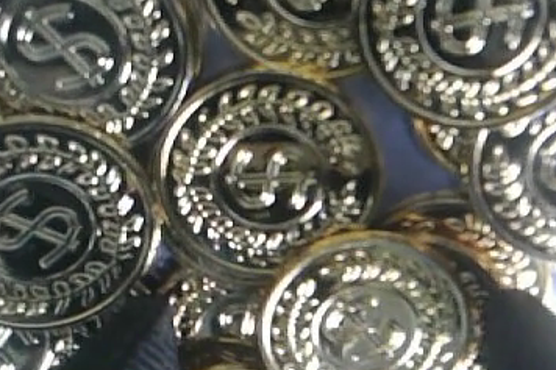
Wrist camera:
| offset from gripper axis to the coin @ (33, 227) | 0.045 meters left; 0.020 meters up |
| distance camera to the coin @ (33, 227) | 0.116 meters |
